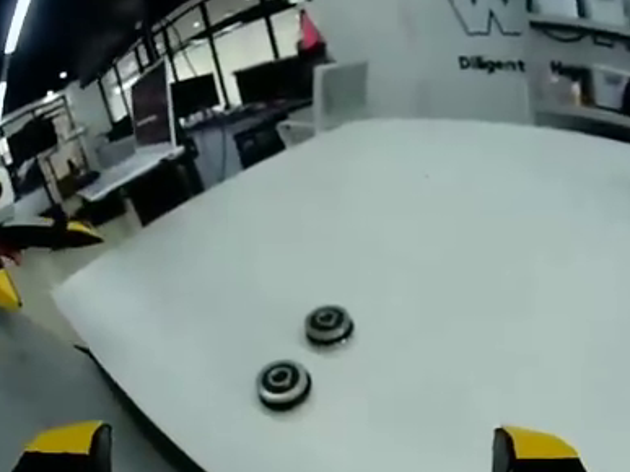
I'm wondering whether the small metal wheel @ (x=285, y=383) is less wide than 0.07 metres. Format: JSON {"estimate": true}
